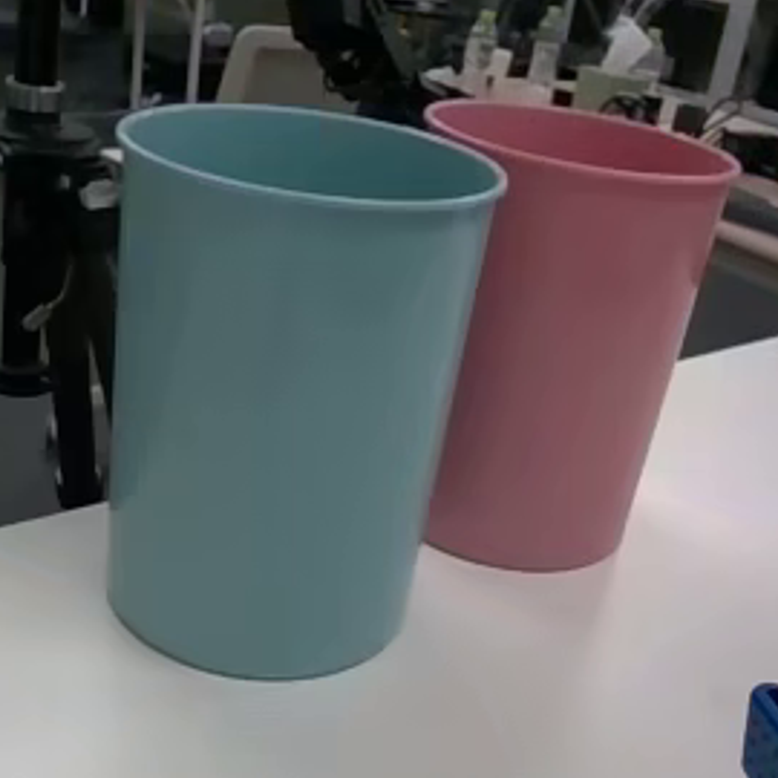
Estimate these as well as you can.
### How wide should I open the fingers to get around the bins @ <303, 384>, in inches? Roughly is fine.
6 inches

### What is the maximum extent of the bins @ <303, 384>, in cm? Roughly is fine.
27 centimeters

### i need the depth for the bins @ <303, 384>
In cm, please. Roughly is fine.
44 centimeters

